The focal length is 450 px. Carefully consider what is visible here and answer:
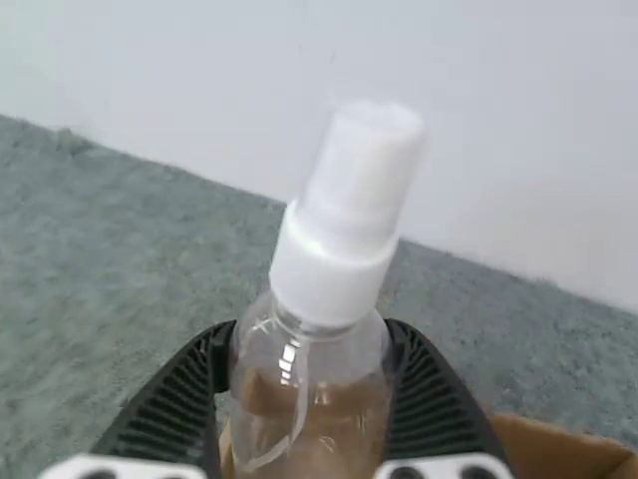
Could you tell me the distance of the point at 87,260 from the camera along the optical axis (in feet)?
1.05

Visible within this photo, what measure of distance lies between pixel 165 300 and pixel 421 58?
0.740ft

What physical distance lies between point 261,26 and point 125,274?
0.19 metres

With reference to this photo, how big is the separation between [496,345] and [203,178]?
274mm

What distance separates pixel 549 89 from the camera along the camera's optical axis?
10.32 inches

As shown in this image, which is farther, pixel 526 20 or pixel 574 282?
pixel 574 282

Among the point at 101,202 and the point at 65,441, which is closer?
the point at 65,441

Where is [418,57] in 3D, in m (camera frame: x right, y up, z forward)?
(0.054, 0.111, 0.273)

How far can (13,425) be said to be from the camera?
0.24 metres

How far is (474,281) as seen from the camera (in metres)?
0.35

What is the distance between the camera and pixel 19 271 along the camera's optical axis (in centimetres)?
30.9

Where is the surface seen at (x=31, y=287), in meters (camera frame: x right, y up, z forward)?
(-0.198, -0.031, 0.300)

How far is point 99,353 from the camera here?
0.890ft

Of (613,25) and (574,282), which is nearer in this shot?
(613,25)

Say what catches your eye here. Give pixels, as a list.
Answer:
- capped bottle (304, 370)

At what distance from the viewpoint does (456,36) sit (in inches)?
10.21

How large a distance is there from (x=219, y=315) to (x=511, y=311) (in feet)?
0.69

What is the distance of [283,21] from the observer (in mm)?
289
